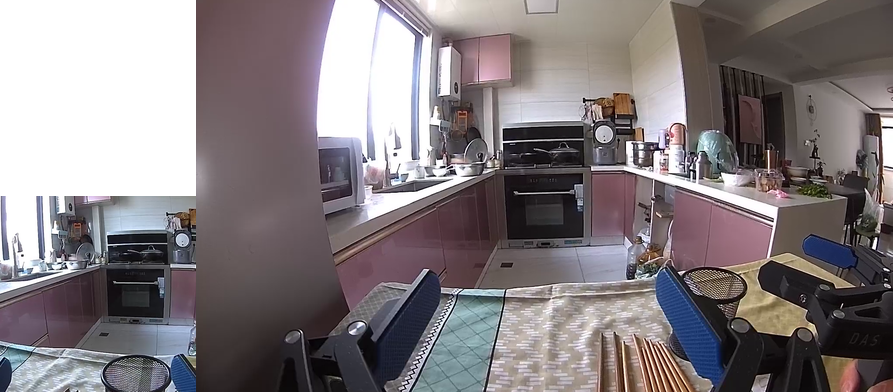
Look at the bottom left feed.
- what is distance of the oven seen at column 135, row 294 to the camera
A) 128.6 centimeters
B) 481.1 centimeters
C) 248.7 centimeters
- C)
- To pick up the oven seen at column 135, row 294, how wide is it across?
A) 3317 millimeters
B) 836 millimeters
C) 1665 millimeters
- B)
